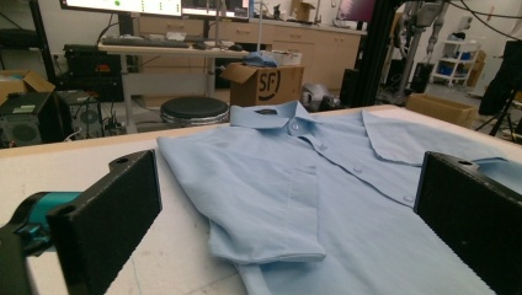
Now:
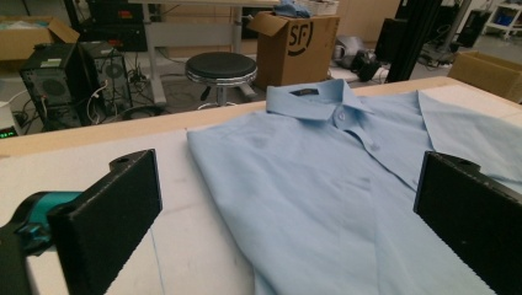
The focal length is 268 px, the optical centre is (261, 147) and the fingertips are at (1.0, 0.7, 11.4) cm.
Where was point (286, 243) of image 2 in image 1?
[239, 204]
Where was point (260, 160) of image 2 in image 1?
[221, 155]
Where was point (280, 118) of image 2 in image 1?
[241, 129]
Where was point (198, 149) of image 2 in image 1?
[167, 148]
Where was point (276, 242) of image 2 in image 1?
[230, 203]
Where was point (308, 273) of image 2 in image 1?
[256, 221]
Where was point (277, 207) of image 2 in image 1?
[234, 184]
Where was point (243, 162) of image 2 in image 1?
[206, 156]
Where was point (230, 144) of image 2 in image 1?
[196, 145]
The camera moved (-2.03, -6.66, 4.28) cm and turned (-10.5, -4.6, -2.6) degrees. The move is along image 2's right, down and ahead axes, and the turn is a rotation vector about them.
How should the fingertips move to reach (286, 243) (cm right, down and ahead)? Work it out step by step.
Match in image 1: (239, 204)
Lens distortion: small
Corrected for the turn = (239, 204) rotated by (10.5, 4.6, 2.6) degrees = (259, 153)
Parallax in y = 153 − 243 = -90 px
Pixels from centre = 153 − 147 = 6 px
Depth = (focal length × move down − pixels from centre × move ahead) / parallax = (268 × (-6.66) − 6 × 4.28) / (-90) = (-1784.88 − 25.68) / (-90) = -1810.56 / (-90) = 20.1 cm
Right of the camera = (x − centre x) × depth / focal length = (286 − 261) × 20.1 / 268 = 1.9 cm
Down from the camera = (y − centre y) × depth / focal length = (243 − 147) × 20.1 / 268 = 7.2 cm
From the fingertips = (right, down, depth) − fingertips = (1.9, 7.2, 20.1) − (1.0, 0.7, 11.4) = (0.9, 6.5, 8.7) cm
Between the fingers? no
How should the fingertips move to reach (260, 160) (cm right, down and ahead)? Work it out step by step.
Match in image 1: (221, 155)
Lens distortion: small
Corrected for the turn = (221, 155) rotated by (10.5, 4.6, 2.6) degrees = (243, 104)
Parallax in y = 104 − 160 = -56 px
Pixels from centre = 104 − 147 = -43 px
Depth = (focal length × move down − pixels from centre × move ahead) / parallax = (268 × (-6.66) − (-43) × 4.28) / (-56) = (-1784.88 − (-184.04)) / (-56) = -1600.84 / (-56) = 28.6 cm
Right of the camera = (x − centre x) × depth / focal length = (260 − 261) × 28.6 / 268 = -0.1 cm
Down from the camera = (y − centre y) × depth / focal length = (160 − 147) × 28.6 / 268 = 1.4 cm
From the fingertips = (right, down, depth) − fingertips = (-0.1, 1.4, 28.6) − (1.0, 0.7, 11.4) = (-1.1, 0.7, 17.2) cm
Between the fingers? no
